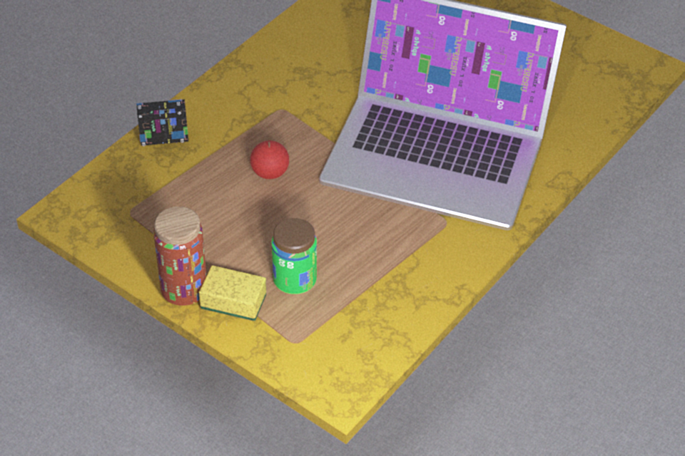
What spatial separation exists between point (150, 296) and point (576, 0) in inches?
83.37

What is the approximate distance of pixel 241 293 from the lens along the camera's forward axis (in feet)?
6.866

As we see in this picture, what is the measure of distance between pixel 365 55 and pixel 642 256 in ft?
3.741

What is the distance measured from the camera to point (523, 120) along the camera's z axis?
236.3 cm

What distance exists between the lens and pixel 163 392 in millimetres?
2986

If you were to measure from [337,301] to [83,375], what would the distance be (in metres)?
1.051

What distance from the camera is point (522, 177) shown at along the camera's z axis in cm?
230.3

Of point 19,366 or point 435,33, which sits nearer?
point 435,33

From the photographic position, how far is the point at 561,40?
2.291 m

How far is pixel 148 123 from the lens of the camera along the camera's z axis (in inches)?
91.62

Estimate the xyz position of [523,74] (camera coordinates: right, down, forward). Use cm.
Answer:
(29.8, -25.3, 233.1)

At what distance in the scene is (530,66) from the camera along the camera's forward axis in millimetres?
2322

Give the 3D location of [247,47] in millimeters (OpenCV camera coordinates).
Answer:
(-171, -324, 2537)

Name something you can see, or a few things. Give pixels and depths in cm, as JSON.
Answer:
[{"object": "jar", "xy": [294, 256], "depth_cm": 207.8}]

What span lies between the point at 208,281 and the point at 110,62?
171.7cm

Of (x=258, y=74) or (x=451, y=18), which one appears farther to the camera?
(x=258, y=74)

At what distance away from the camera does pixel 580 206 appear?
336.8 centimetres

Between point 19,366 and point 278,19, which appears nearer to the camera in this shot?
point 278,19
